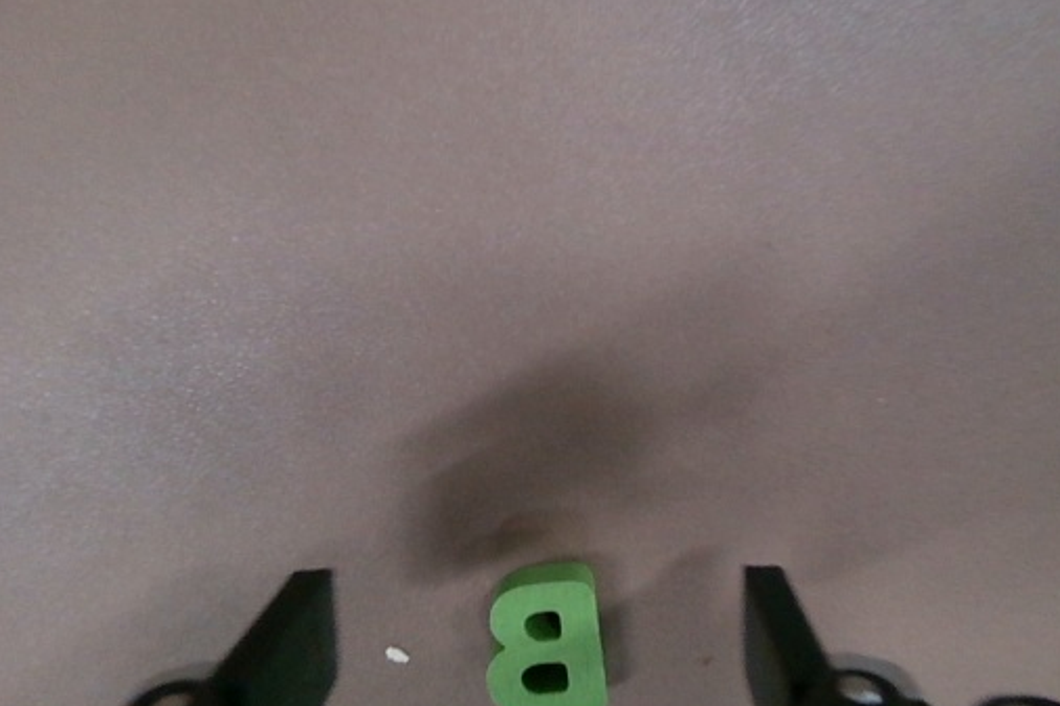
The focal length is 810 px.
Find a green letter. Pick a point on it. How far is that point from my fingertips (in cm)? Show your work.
Where the fingertips would meet: pixel (537, 591), depth ≈ 16.4 cm
Green letter: pixel (547, 671), depth ≈ 17.4 cm
Ahead = object depth - fingertip depth = 17.4 - 16.4 = 1.0 cm
Right of the fingertips ≈ 0.1 cm
Down from the fingertips ≈ 2.1 cm
Total distance = sqrt(ahead^2 + right^2 + down^2) = sqrt(1.0^2 + 0.1^2 + 2.1^2) = 2.3 cm
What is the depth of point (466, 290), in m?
0.164
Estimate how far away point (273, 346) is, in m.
0.167
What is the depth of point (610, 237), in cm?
16.2
